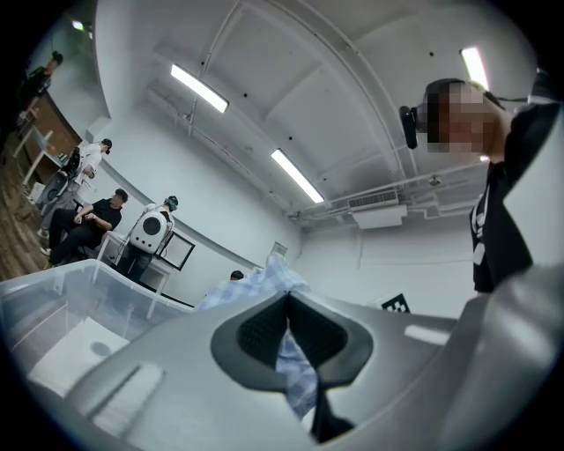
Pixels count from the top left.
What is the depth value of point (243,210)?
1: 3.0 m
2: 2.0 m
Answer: 1: 3.0 m
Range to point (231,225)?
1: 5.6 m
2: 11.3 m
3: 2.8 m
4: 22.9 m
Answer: 3: 2.8 m
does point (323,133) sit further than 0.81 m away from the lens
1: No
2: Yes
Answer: 2: Yes
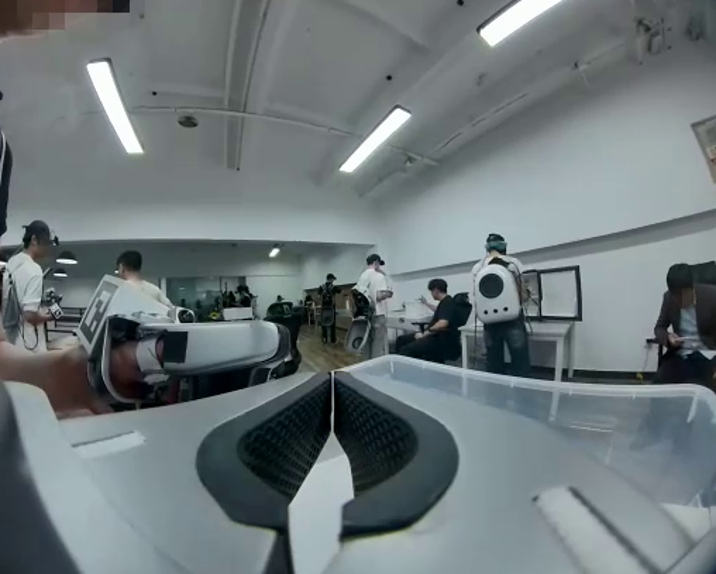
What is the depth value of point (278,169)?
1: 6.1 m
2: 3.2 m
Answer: 2: 3.2 m
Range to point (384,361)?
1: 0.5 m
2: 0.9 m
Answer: 1: 0.5 m
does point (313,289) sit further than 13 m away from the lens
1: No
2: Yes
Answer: 1: No
